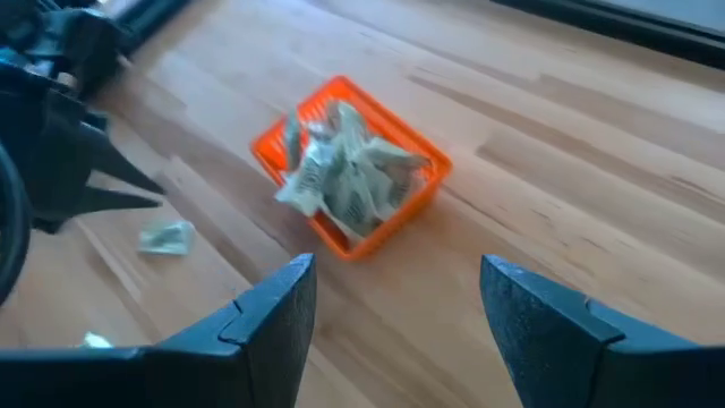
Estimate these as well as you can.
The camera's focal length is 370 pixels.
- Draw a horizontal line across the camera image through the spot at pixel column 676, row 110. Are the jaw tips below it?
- Yes.
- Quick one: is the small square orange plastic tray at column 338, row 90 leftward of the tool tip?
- Yes.
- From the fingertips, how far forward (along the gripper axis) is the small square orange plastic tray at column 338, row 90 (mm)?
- About 274 mm.
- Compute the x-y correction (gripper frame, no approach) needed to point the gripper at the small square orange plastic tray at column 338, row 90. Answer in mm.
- 41 mm left and 36 mm up.
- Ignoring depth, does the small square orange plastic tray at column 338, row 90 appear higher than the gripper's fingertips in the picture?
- Yes.
